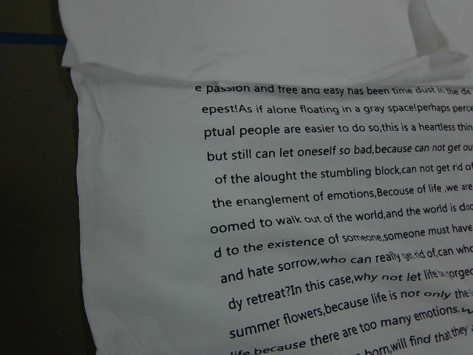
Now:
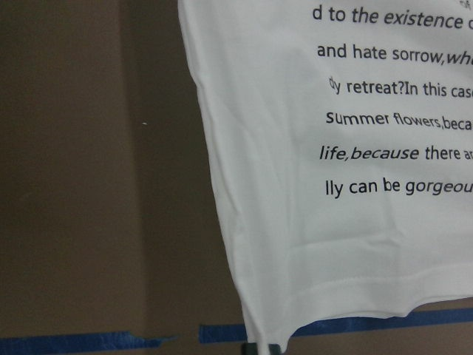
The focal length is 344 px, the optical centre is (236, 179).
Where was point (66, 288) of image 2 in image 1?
out of view
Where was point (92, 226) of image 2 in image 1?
out of view
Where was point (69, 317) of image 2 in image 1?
out of view
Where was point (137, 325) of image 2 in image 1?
out of view
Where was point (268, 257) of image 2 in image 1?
out of view
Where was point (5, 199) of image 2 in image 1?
out of view
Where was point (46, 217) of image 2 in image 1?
out of view
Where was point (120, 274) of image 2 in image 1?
out of view
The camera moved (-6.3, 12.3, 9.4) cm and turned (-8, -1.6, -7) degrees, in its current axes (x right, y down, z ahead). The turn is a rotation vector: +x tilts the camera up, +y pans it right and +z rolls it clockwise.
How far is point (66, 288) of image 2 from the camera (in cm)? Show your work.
In image 1: out of view, so can't triangulate
Depth ≈ 18.0 cm
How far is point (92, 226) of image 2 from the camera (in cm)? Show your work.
In image 1: out of view, so can't triangulate
Depth ≈ 18.3 cm
